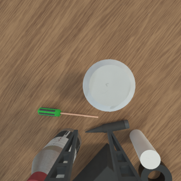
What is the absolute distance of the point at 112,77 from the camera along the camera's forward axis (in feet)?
0.28

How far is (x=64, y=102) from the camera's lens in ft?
0.87

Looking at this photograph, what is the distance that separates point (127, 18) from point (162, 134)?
0.821 feet

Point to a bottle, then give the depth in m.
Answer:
(108, 85), 0.085 m

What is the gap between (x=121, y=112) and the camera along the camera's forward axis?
0.820ft

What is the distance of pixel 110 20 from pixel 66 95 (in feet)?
0.61

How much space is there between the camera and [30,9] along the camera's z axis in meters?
0.27

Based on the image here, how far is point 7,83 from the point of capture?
0.929 feet

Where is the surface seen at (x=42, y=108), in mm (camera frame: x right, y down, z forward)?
(-103, 39, 261)

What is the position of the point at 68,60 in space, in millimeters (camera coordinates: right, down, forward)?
(-48, -66, 261)

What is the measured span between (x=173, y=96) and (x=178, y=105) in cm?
1.9

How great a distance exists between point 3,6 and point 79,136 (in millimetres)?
341

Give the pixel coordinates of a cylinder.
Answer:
(145, 150)

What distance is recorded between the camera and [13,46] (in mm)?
277

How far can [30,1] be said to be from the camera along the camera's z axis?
0.27 metres

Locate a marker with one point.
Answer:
(111,126)

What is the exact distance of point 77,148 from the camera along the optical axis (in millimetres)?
227

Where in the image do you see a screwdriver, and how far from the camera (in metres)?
(58, 112), 0.253 metres
